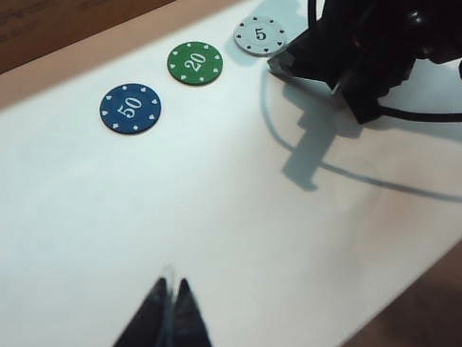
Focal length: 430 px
(1) Is it accurate to tell a viewer of this photo that the white chip at pixel <260, 36> sits on the left side of the blue chip at pixel <130, 110>?
Solution: no
(2) Would cropping away the left half of this picture keep the blue chip at pixel <130, 110> in view?
Solution: no
(3) Using screen coordinates where y increases downward, is the dy needed to move a cursor from the blue chip at pixel <130, 110> to the white chip at pixel <260, 36> negative or positive?
Solution: negative
